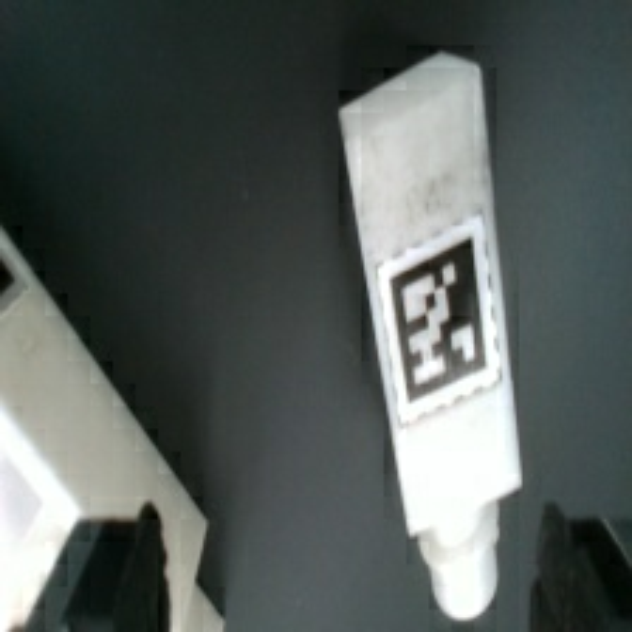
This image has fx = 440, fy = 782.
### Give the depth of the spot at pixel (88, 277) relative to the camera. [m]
0.136

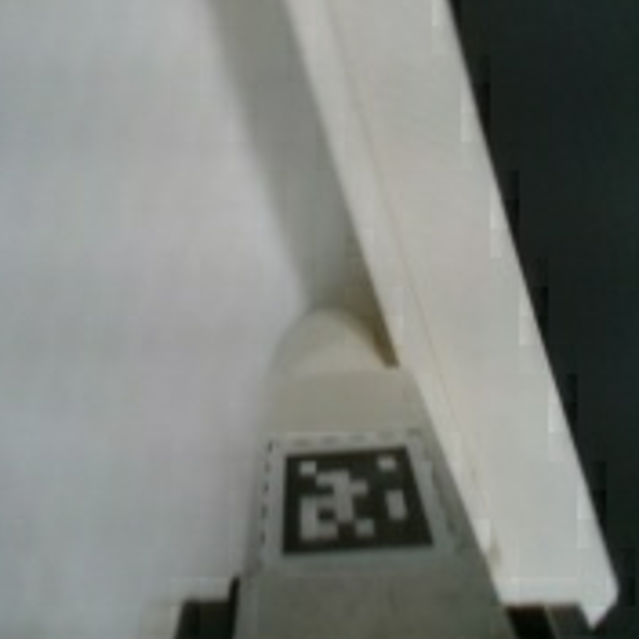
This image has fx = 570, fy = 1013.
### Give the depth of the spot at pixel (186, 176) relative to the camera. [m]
0.140

